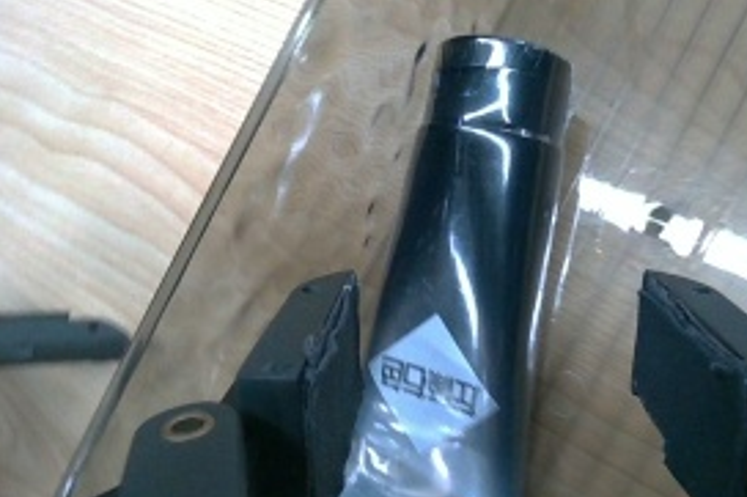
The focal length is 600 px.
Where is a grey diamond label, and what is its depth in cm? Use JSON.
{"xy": [424, 380], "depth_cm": 14.4}
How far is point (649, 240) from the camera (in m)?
0.169
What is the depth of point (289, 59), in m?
0.125
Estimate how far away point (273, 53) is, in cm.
21.9
